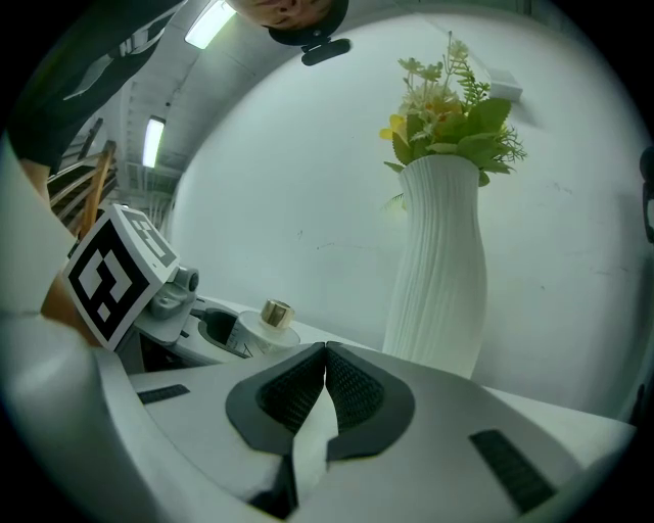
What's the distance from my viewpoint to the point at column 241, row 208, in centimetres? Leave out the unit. 59
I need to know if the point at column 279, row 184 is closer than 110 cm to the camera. yep
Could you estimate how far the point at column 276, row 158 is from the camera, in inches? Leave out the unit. 20
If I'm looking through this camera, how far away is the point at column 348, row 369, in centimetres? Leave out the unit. 8
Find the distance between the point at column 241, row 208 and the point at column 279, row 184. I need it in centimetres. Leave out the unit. 22
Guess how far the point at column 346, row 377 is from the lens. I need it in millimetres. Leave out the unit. 80
